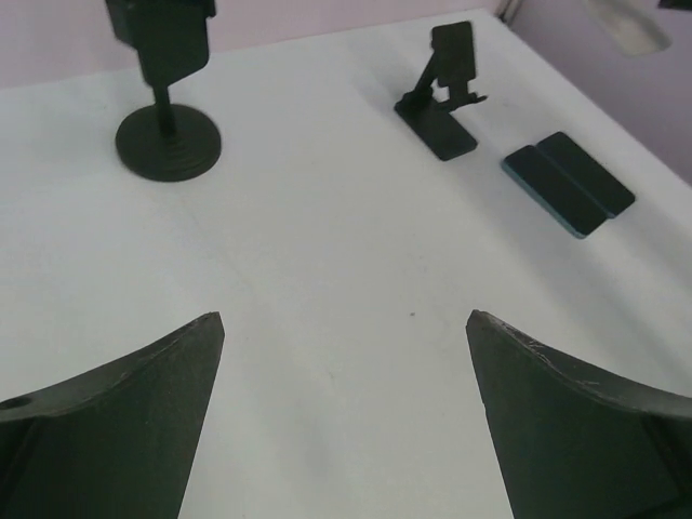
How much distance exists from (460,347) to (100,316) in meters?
0.335

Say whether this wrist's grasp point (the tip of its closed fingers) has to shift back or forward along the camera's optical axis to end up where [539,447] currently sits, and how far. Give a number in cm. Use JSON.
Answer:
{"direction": "back", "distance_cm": 5.5}

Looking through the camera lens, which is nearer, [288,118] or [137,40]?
[137,40]

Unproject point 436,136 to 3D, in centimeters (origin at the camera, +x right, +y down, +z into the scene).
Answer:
(11.7, -17.0, 56.9)

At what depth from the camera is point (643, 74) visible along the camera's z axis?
0.686m

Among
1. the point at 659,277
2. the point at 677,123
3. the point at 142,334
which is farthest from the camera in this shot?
the point at 677,123

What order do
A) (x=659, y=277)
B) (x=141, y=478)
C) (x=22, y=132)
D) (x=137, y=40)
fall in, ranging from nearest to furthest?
(x=141, y=478), (x=137, y=40), (x=22, y=132), (x=659, y=277)

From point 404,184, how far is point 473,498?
343 millimetres

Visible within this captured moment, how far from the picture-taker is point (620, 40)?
424 millimetres

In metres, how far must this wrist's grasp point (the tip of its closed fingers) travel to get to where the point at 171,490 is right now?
0.073

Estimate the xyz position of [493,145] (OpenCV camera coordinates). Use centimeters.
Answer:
(20.3, -16.6, 59.5)

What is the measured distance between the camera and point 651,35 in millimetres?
430

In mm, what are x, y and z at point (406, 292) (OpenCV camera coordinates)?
(59, 31, 441)

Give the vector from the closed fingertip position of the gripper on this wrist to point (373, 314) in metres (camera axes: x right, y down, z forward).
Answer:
(0.025, 0.033, 0.272)

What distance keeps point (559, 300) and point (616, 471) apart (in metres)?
0.452

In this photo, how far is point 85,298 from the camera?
37.4 centimetres

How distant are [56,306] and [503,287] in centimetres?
43.9

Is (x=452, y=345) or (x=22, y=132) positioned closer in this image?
(x=452, y=345)

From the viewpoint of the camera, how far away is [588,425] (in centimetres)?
7.4

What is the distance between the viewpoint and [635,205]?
0.586 metres

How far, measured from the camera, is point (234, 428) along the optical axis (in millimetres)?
342

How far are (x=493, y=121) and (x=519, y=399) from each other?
0.598 m

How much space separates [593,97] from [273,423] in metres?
0.784

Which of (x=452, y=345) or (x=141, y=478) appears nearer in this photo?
(x=141, y=478)

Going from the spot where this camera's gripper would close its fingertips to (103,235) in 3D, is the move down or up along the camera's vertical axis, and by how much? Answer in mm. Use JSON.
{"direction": "up", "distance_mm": 45}

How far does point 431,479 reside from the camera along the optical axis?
1.152ft

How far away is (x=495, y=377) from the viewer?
12.1 centimetres
